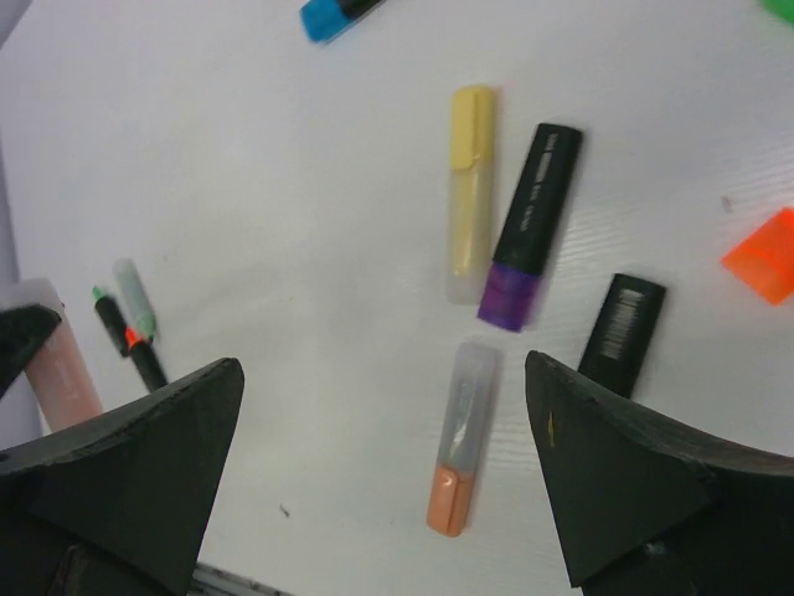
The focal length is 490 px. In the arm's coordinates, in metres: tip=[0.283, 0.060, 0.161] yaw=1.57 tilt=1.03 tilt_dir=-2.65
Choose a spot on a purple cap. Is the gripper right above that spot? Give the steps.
Purple cap: pixel (511, 288)
Where the gripper would land: (551, 332)
Gap right in the image: about -0.015 m
Gap up in the image: about 0.023 m
Image right, in the arm's axes = (cos(yaw), sin(yaw)) = (cos(1.57), sin(1.57)) = (0.001, 1.000)
Image up, in the arm's axes = (-sin(yaw), cos(yaw)) = (-1.000, 0.001)
Move = gap right * image right + gap up * image up = -0.015 * (0.001, 1.000) + 0.023 * (-1.000, 0.001) = (-0.023, -0.015) m
Target = tip + move = (0.283, 0.060) + (-0.023, -0.015) = (0.260, 0.045) m
Length of the move = sqrt((-0.023)^2 + (-0.015)^2) = 0.027 m
Lined up (within 0.02 m)? 0.027 >= 0.02, so no
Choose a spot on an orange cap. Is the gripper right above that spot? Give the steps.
Orange cap: pixel (450, 496)
Where the gripper would land: (551, 332)
Gap right in the image: about -0.057 m
Gap up in the image: about -0.097 m
Image right, in the arm's axes = (cos(yaw), sin(yaw)) = (cos(1.57), sin(1.57)) = (0.001, 1.000)
Image up, in the arm's axes = (-sin(yaw), cos(yaw)) = (-1.000, 0.001)
Move = gap right * image right + gap up * image up = -0.057 * (0.001, 1.000) + (-0.097) * (-1.000, 0.001) = (0.097, -0.057) m
Target = tip + move = (0.283, 0.060) + (0.097, -0.057) = (0.380, 0.003) m
Length of the move = sqrt(0.097^2 + (-0.057)^2) = 0.113 m
Lined up (within 0.02 m)? 0.113 >= 0.02, so no
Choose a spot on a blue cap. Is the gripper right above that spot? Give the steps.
Blue cap: pixel (324, 18)
Where the gripper would land: (551, 332)
Gap right in the image: about -0.137 m
Gap up in the image: about 0.199 m
Image right, in the arm's axes = (cos(yaw), sin(yaw)) = (cos(1.57), sin(1.57)) = (0.001, 1.000)
Image up, in the arm's axes = (-sin(yaw), cos(yaw)) = (-1.000, 0.001)
Move = gap right * image right + gap up * image up = -0.137 * (0.001, 1.000) + 0.199 * (-1.000, 0.001) = (-0.199, -0.137) m
Target = tip + move = (0.283, 0.060) + (-0.199, -0.137) = (0.084, -0.077) m
Length of the move = sqrt((-0.199)^2 + (-0.137)^2) = 0.242 m
Lined up (within 0.02 m)? 0.242 >= 0.02, so no
